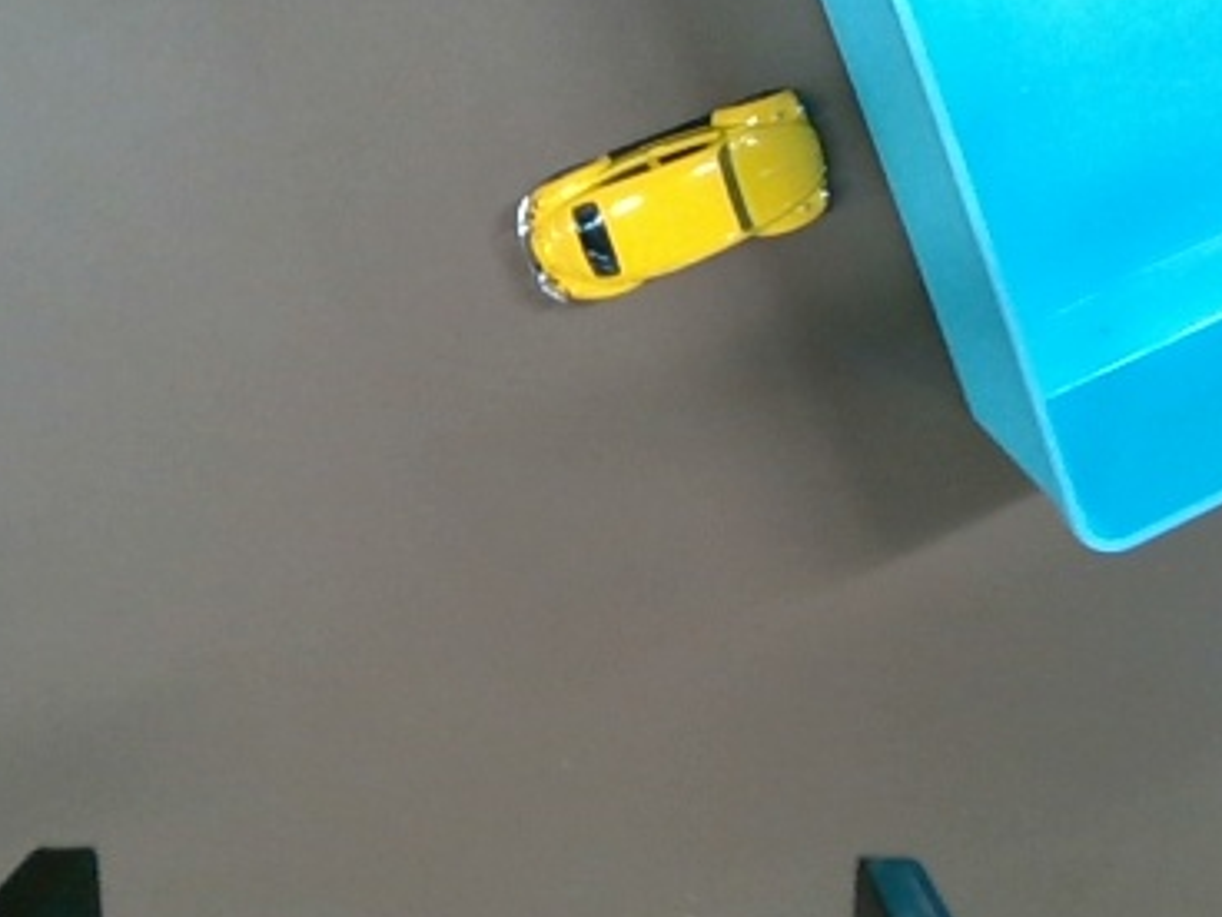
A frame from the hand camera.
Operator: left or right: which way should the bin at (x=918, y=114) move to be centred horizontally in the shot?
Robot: Left
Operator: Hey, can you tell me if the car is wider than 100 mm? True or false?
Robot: False
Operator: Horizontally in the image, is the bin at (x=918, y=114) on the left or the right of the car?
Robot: Right
